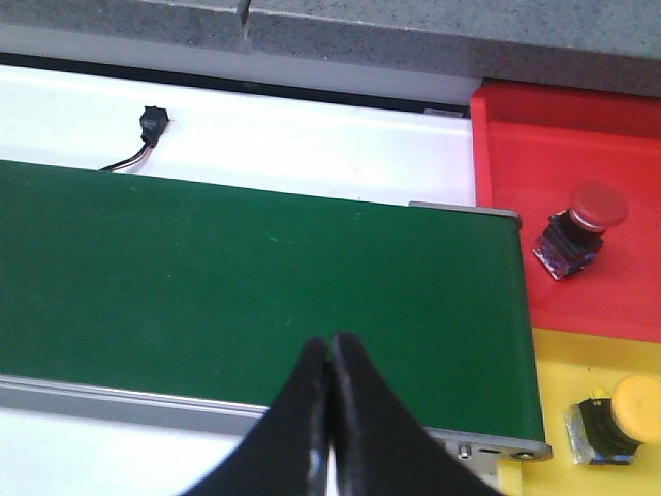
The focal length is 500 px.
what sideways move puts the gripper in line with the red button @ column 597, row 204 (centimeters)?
17.9 cm to the right.
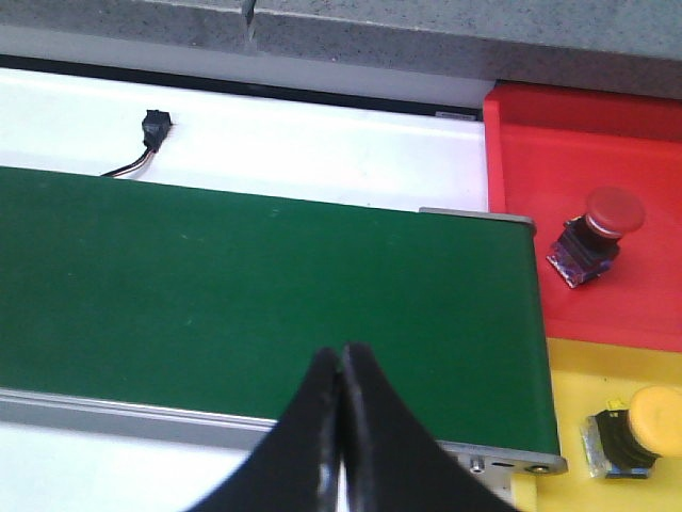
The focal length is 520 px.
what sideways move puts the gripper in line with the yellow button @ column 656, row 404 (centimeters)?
16.6 cm to the right.
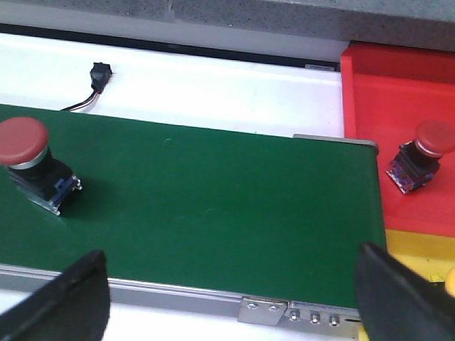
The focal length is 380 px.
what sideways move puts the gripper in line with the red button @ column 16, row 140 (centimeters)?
13.6 cm to the left.
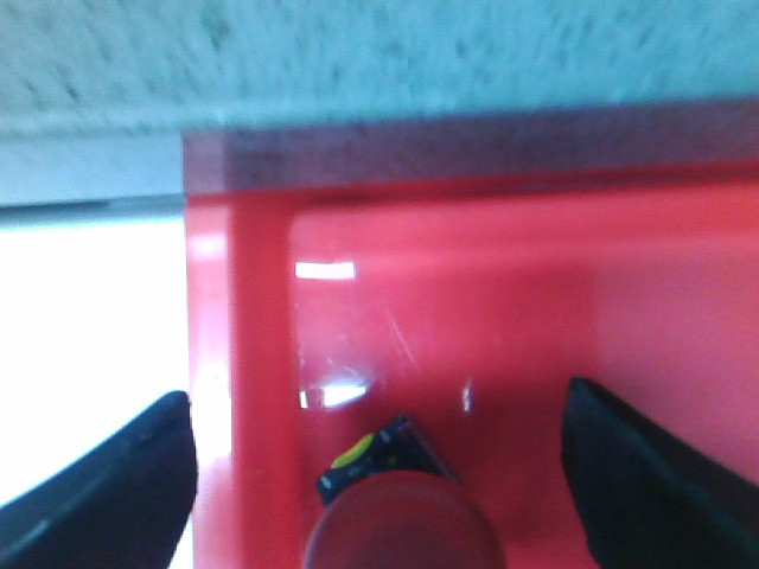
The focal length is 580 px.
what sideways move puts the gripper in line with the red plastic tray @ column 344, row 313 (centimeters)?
1.2 cm to the left.
